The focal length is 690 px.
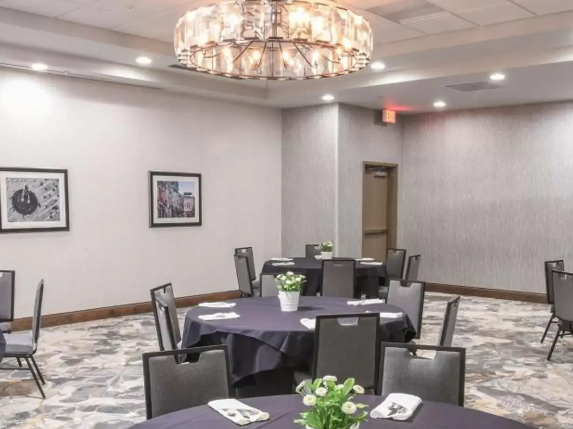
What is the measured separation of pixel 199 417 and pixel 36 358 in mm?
5029

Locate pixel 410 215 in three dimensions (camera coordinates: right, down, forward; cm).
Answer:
(230, 6, 1265)

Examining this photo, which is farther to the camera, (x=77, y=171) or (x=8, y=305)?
(x=77, y=171)

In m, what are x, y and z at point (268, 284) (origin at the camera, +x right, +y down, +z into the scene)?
(-0.20, 0.80, 7.54)

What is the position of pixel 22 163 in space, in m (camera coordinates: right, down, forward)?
(-3.25, -0.60, 8.65)

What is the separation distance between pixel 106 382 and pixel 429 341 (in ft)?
11.7

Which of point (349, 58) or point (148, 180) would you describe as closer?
point (349, 58)

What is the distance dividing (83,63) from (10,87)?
3.05 feet

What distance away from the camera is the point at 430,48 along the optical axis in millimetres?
7875

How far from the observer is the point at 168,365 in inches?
123

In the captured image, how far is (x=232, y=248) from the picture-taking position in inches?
438

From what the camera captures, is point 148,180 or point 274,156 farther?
point 274,156

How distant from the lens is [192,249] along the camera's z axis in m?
10.5

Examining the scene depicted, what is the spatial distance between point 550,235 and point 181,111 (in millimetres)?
6083

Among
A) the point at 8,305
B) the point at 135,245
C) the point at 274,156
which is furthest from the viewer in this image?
the point at 274,156

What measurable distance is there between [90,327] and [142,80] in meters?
3.30

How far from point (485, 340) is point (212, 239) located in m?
4.67

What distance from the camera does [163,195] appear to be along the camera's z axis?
33.1 feet

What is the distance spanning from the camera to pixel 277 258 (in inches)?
443

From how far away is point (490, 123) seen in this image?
11665 mm

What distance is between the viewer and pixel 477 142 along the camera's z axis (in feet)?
38.7

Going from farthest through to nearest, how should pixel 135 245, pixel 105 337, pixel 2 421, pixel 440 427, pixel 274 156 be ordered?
1. pixel 274 156
2. pixel 135 245
3. pixel 105 337
4. pixel 2 421
5. pixel 440 427

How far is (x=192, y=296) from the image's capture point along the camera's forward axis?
34.7 ft
